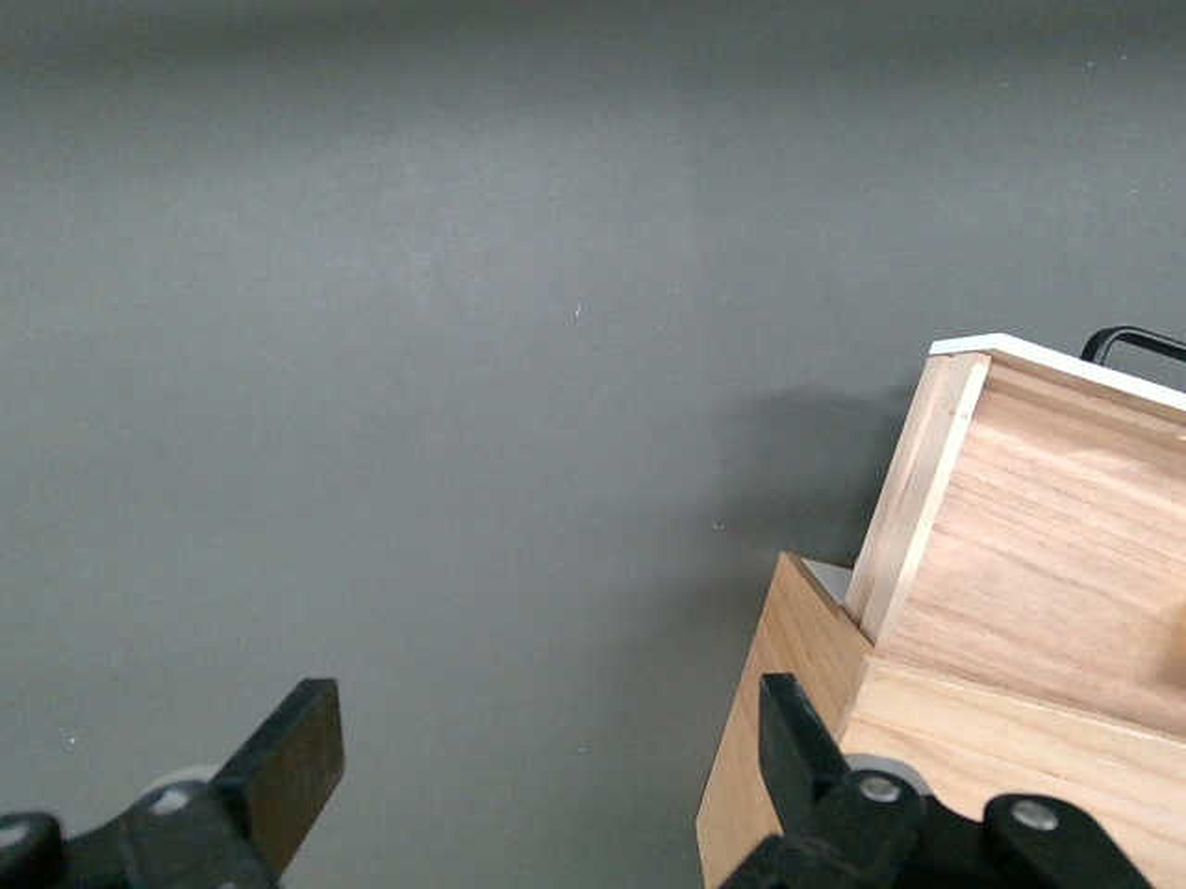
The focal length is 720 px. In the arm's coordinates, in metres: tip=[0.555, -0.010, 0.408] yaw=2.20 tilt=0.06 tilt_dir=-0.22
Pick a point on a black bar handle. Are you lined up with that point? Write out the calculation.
Black bar handle: pixel (1097, 352)
Going straight down, the gripper lands at: (608, 464)
Error right in the image ~ 0.289 m
Error up in the image ~ 0.081 m
Image right, in the arm's axes = (cos(yaw), sin(yaw)) = (cos(2.20), sin(2.20)) = (-0.589, 0.808)
Image up, in the arm's axes = (-sin(yaw), cos(yaw)) = (-0.808, -0.589)
Move = error right * image right + error up * image up = 0.289 * (-0.589, 0.808) + 0.081 * (-0.808, -0.589) = (-0.236, 0.186) m
New position = tip + move = (0.555, -0.010) + (-0.236, 0.186) = (0.319, 0.176) m
Length of the move = sqrt((-0.236)**2 + 0.186**2) = 0.300 m
Lined up (within 0.02 m)? 0.300 >= 0.02, so no
